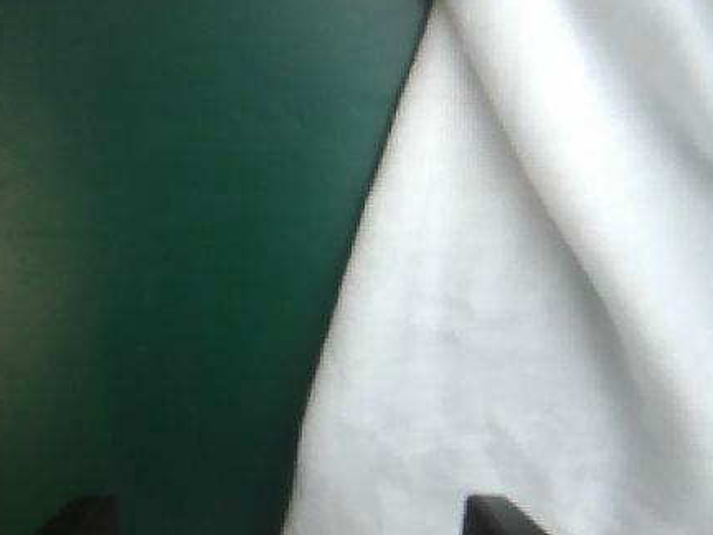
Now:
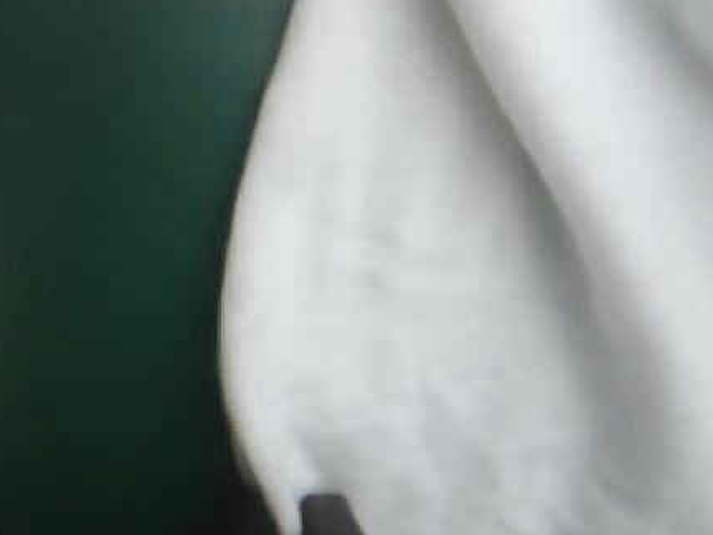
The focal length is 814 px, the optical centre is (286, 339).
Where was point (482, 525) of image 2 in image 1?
hidden
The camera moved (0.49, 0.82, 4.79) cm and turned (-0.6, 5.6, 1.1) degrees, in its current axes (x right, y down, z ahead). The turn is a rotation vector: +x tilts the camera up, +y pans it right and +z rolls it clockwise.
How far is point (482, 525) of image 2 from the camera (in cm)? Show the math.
In image 1: hidden, so can't triangulate
Depth by eye ~ 12.1 cm
